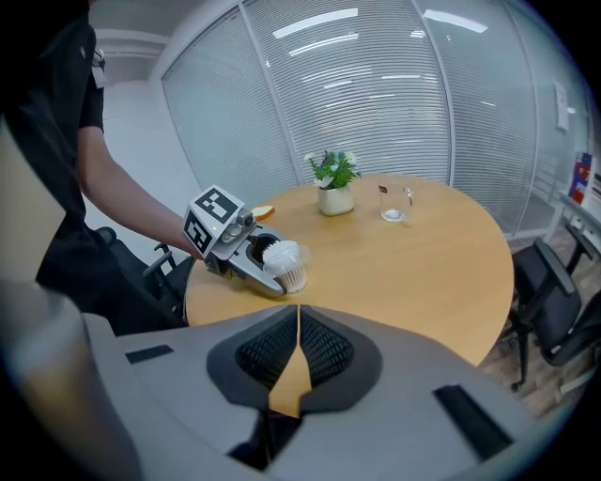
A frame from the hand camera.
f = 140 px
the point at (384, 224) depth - 31.0 centimeters
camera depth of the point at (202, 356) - 4.0 centimeters
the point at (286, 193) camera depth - 81.4 centimeters
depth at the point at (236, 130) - 89.2 centimeters
